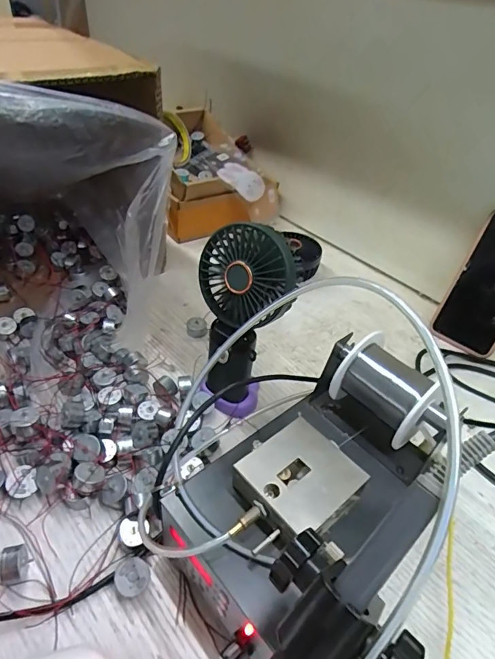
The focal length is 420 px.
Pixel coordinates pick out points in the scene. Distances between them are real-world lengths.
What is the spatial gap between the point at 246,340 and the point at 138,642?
0.759ft

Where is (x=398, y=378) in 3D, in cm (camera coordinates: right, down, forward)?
(10.8, 3.5, 30.3)

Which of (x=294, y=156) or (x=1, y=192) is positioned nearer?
(x=1, y=192)

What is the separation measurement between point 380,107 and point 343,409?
0.439 m

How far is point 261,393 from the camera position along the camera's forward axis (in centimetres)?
45.7

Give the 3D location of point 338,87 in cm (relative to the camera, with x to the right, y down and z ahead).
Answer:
(12.5, -33.3, 58.1)

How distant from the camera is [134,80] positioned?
0.436 metres

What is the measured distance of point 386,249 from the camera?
63.9cm

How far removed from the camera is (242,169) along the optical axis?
0.652 m

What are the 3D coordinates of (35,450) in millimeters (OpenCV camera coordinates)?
(-181, 103, 360)

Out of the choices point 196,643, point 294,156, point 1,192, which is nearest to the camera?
point 196,643

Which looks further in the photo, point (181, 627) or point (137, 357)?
point (137, 357)

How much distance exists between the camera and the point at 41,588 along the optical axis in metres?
0.293

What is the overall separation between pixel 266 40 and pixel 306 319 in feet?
1.493

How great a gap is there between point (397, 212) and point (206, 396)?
404 millimetres

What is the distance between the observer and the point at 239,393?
0.419 m

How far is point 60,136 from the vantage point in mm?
367

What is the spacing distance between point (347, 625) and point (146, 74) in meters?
0.489

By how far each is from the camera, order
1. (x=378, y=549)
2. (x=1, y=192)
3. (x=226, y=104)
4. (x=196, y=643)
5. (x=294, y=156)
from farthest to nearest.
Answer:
(x=226, y=104) > (x=294, y=156) > (x=1, y=192) > (x=196, y=643) > (x=378, y=549)

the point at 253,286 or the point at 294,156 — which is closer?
the point at 253,286

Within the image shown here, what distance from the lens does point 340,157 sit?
63.3 centimetres

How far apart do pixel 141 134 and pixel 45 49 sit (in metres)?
0.166

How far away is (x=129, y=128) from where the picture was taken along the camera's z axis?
1.294 ft
